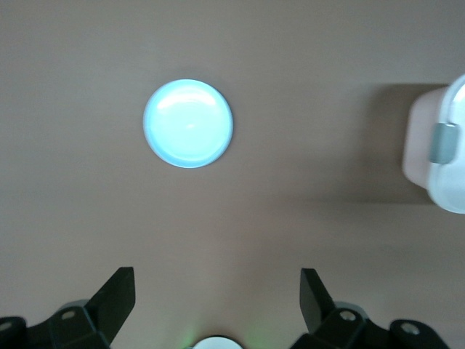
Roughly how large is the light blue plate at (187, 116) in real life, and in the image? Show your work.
Actual span ≈ 19.1 cm
Edges: (143, 123), (232, 123)
Span in pixels = 232 - 143 = 89 px
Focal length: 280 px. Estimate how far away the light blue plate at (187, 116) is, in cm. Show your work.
Depth = focal length × actual span / span in pixels = 280 × 19.1 / 89 = 60.1 cm
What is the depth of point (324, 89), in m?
0.587
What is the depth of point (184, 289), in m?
0.697
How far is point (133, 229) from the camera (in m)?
0.669
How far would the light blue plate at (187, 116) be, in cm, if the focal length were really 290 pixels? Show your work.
Depth = focal length × actual span / span in pixels = 290 × 19.1 / 89 = 62.2 cm
